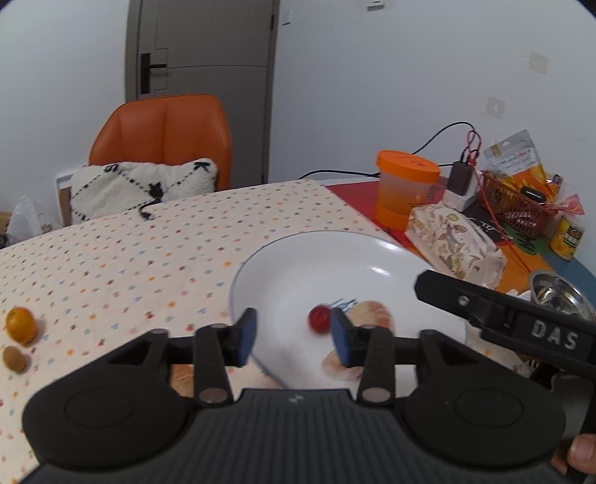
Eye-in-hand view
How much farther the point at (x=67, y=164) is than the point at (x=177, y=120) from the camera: 13.9 inches.
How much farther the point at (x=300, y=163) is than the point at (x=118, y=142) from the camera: 29.4 inches.
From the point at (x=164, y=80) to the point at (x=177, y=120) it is 28.9 inches.
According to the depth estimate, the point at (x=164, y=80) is 44.2 inches from the camera.
